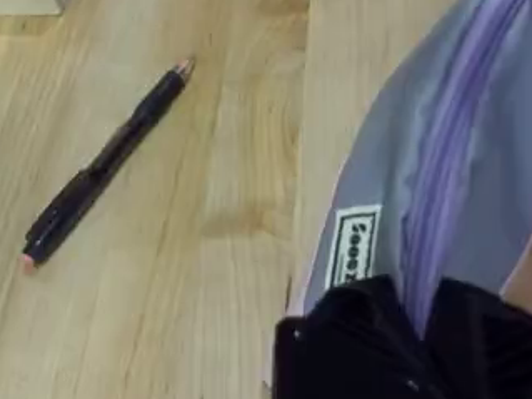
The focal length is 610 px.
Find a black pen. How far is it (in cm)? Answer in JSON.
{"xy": [59, 217], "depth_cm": 30.5}
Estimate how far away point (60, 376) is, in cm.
27.6
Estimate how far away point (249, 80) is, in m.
0.340
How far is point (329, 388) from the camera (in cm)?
12.4
